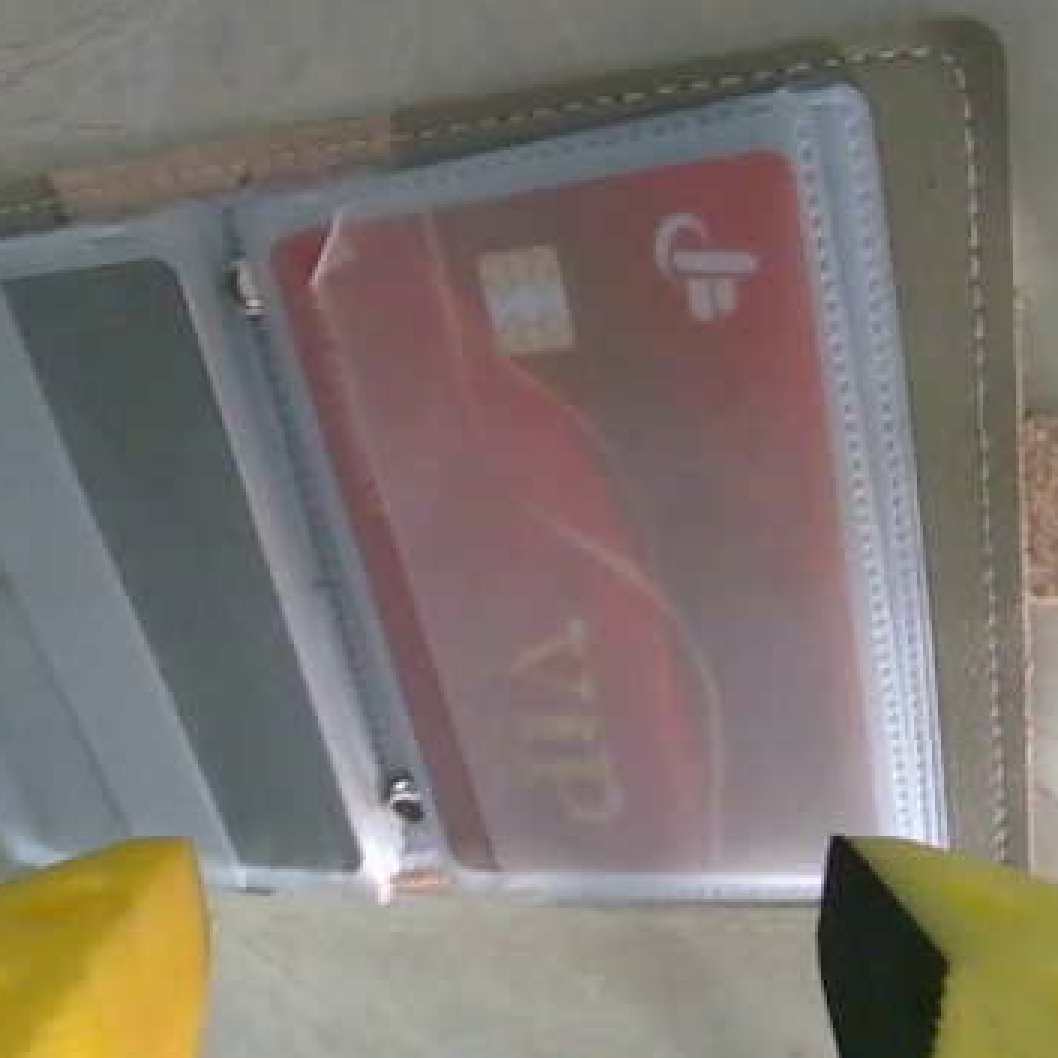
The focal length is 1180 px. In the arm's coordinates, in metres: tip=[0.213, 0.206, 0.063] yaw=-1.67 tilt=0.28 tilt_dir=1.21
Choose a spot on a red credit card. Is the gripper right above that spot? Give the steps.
Red credit card: pixel (585, 514)
Spot straight below the gripper: (618, 620)
Error right in the picture ≈ -0.003 m
Error up in the picture ≈ 0.013 m
Picture right, in the arm's axes = (cos(yaw), sin(yaw)) = (cos(-1.67), sin(-1.67)) = (-0.099, -0.995)
Picture up, in the arm's axes = (-sin(yaw), cos(yaw)) = (0.995, -0.099)
Move = error right · picture right + error up · picture up = -0.003 · (-0.099, -0.995) + 0.013 · (0.995, -0.099) = (0.013, 0.002) m
New position = tip + move = (0.213, 0.206) + (0.013, 0.002) = (0.226, 0.208) m
Length of the move = √(0.013² + 0.002²) = 0.013 m
Lined up (within 0.02 m)? 0.013 < 0.02, so yes
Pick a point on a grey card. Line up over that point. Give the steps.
Grey card: pixel (124, 546)
Spot straight below the gripper: (618, 620)
Error right in the picture ≈ -0.062 m
Error up in the picture ≈ 0.003 m
Picture right, in the arm's axes = (cos(yaw), sin(yaw)) = (cos(-1.67), sin(-1.67)) = (-0.099, -0.995)
Picture up, in the arm's axes = (-sin(yaw), cos(yaw)) = (0.995, -0.099)
Move = error right · picture right + error up · picture up = -0.062 · (-0.099, -0.995) + 0.003 · (0.995, -0.099) = (0.009, 0.061) m
New position = tip + move = (0.213, 0.206) + (0.009, 0.061) = (0.222, 0.267) m
Length of the move = √(0.009² + 0.061²) = 0.062 m
Lined up before moving (within 0.02 m)? 0.062 ≥ 0.02, so no
